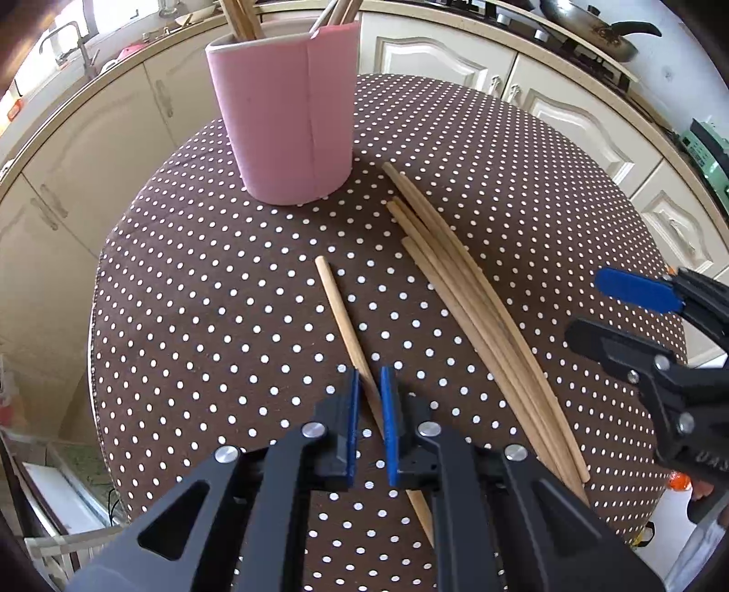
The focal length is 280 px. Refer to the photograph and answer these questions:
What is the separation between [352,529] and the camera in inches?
4.00

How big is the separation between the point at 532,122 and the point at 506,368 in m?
0.333

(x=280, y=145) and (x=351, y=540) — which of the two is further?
(x=280, y=145)

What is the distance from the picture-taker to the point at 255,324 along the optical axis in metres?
0.138

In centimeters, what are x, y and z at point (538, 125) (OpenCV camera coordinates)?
(22.5, -23.6, 26.1)

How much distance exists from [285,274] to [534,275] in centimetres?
15.6

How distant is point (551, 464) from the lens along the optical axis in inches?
4.47

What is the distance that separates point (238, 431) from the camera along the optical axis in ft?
0.381

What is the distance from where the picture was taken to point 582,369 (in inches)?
5.43

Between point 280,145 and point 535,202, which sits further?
point 535,202

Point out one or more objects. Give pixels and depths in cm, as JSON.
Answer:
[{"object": "pink cup", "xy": [287, 119], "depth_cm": 11.2}, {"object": "dotted cloth", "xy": [205, 296], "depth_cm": 14.2}, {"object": "lone chopstick", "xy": [340, 319], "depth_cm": 14.0}]

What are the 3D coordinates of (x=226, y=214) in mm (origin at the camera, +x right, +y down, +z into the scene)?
(-95, -61, 166)

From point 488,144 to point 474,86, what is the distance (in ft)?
1.573

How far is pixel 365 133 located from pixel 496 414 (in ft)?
0.751

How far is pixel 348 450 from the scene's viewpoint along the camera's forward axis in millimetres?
75

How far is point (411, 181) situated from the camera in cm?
18.3

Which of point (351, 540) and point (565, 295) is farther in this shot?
point (565, 295)

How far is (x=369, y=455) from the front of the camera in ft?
0.384
